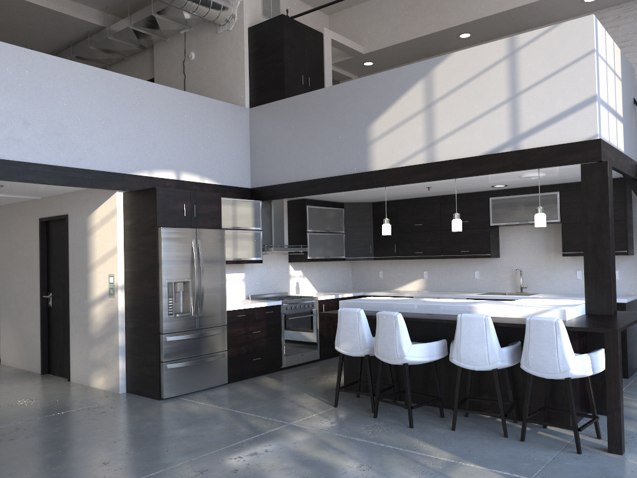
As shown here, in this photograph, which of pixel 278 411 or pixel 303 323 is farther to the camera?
pixel 303 323

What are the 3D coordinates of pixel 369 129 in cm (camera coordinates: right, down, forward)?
(59, -135, 632)

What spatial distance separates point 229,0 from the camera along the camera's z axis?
7608 mm

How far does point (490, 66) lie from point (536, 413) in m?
3.27

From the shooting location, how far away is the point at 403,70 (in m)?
6.04

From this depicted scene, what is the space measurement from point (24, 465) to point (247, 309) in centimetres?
304

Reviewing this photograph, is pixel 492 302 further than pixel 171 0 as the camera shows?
No

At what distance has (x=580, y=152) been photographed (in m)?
4.87

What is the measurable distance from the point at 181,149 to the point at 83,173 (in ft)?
4.34

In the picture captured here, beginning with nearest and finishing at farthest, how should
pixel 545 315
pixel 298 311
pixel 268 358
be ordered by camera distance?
pixel 545 315, pixel 268 358, pixel 298 311

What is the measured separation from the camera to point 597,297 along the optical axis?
189 inches

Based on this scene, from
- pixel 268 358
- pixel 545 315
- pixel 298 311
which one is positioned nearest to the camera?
pixel 545 315

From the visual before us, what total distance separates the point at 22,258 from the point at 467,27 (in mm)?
6931

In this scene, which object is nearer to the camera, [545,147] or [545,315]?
[545,315]

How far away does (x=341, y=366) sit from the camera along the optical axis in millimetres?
5220

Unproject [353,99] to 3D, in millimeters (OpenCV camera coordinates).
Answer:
(412, -1729, 6463)

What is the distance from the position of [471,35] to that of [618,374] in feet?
18.9

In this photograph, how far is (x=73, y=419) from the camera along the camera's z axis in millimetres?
5006

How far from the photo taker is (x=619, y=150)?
18.1 feet

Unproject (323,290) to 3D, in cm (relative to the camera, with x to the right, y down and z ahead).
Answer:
(8, 69, 875)

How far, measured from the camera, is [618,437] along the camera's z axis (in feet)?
12.6

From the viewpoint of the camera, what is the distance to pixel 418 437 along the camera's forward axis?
14.1 feet

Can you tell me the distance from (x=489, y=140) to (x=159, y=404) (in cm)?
417
